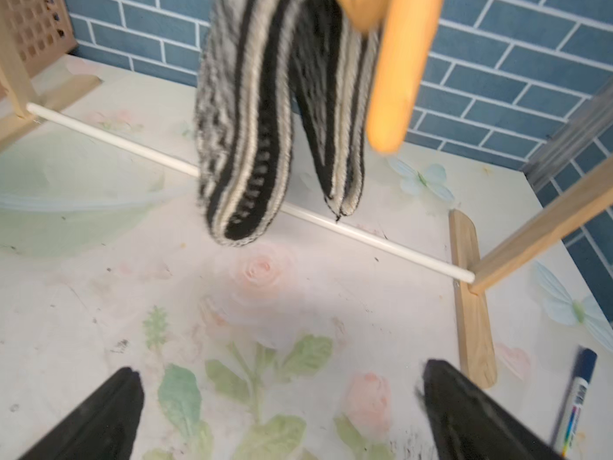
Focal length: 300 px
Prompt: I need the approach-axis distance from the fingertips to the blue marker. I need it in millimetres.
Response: ~166 millimetres

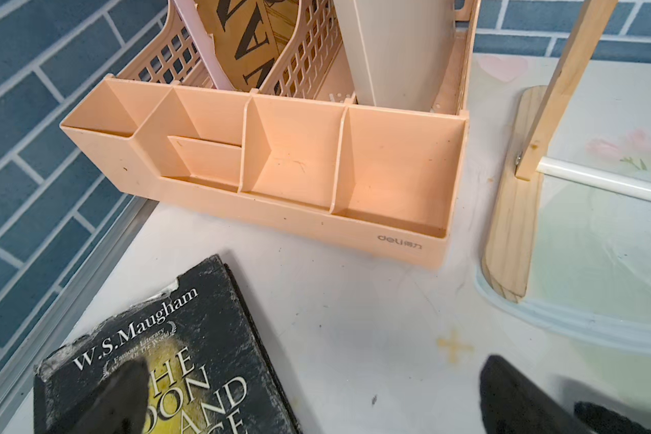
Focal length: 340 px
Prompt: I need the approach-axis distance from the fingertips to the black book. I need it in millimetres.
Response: ~75 millimetres

